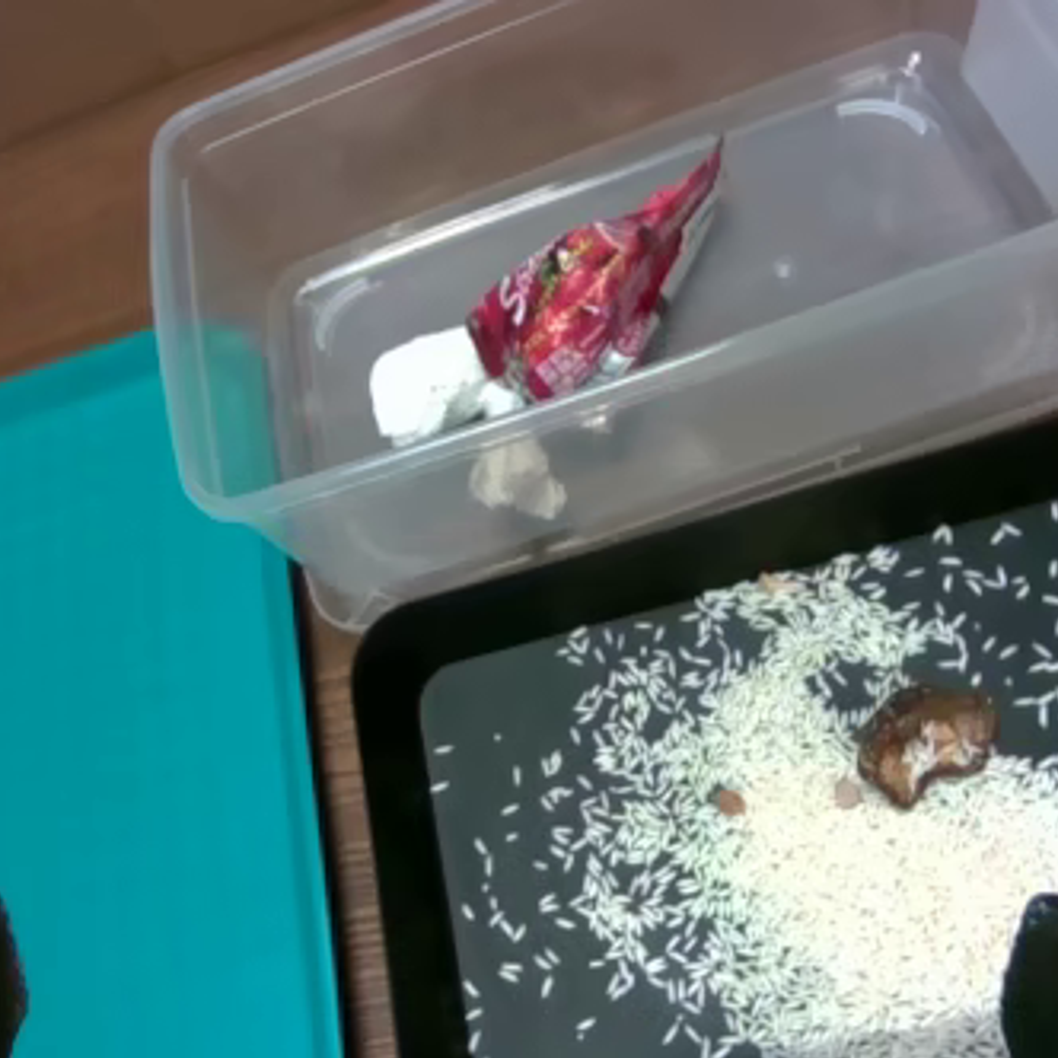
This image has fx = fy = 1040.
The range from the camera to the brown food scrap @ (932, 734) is 31.5 centimetres.
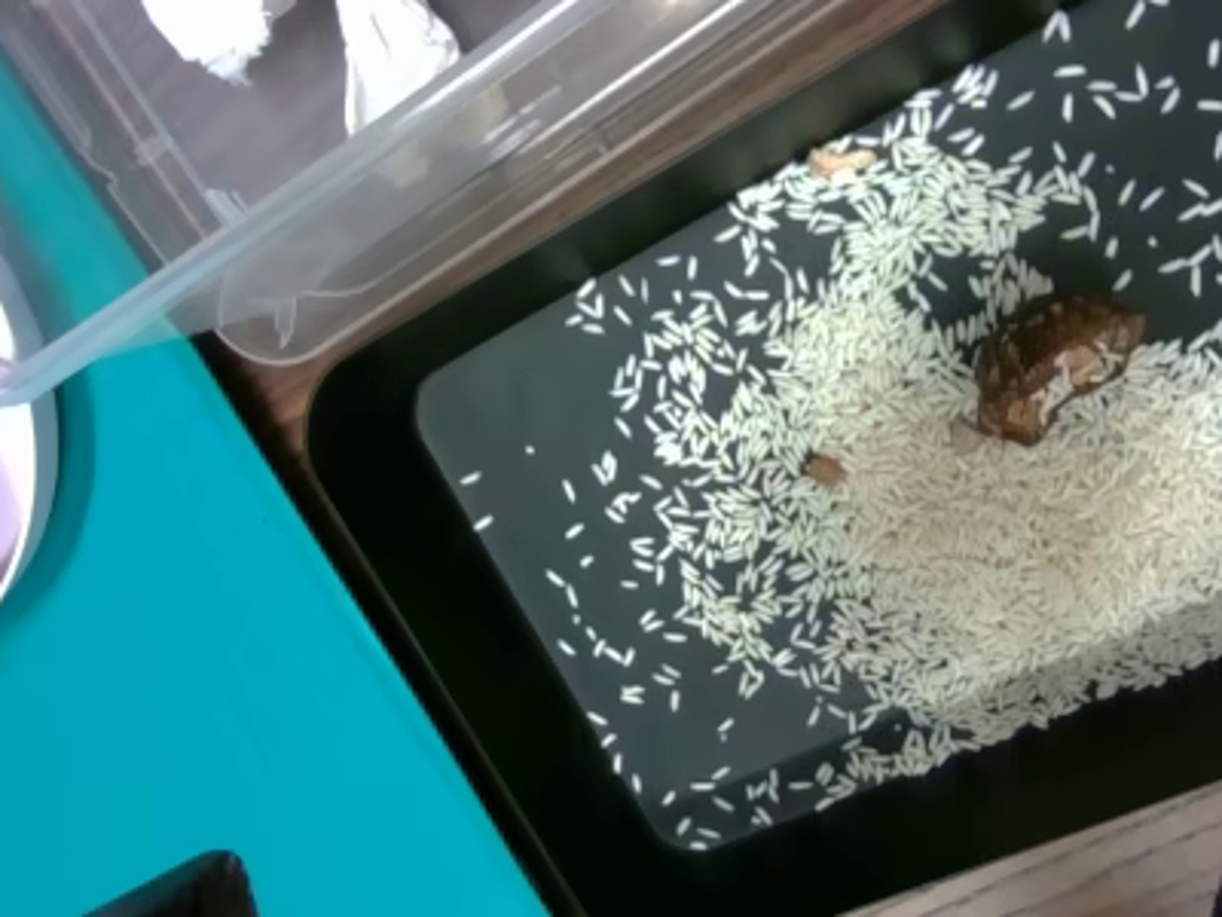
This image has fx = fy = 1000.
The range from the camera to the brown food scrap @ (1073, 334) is 22.7 centimetres.
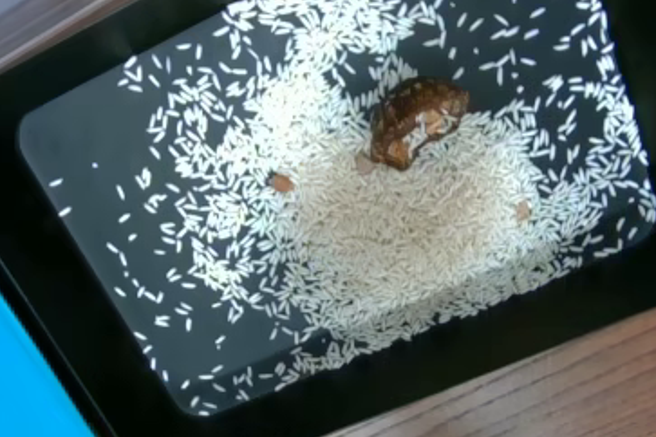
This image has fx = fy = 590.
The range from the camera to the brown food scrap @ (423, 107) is 22.9 centimetres.
